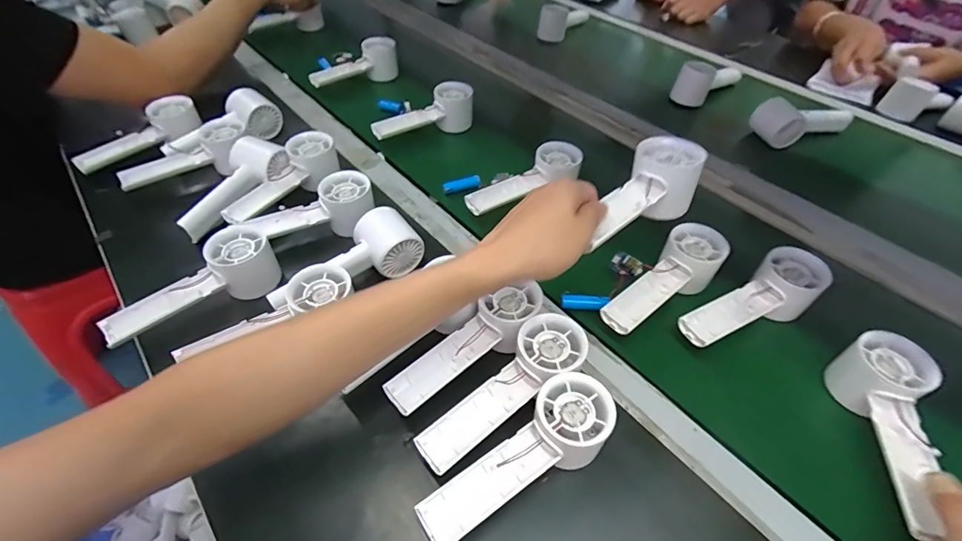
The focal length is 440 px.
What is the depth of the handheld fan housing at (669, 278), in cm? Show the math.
Edges: (714, 229), (619, 334)
Actual size ~ 14.4 cm
Size in the image = sqrt((714 - 619)**2 + (334 - 229)**2) = 142 px
Distance = focal length * actual size / size in the image = 440 * 14.4 / 142 = 44.6 cm
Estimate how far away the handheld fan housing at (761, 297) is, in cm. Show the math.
Edges: (695, 346), (817, 256)
Actual size ~ 14.9 cm
Size in the image = sqrt((817 - 695)**2 + (346 - 256)**2) = 152 px
Distance = focal length * actual size / size in the image = 440 * 14.9 / 152 = 43.1 cm
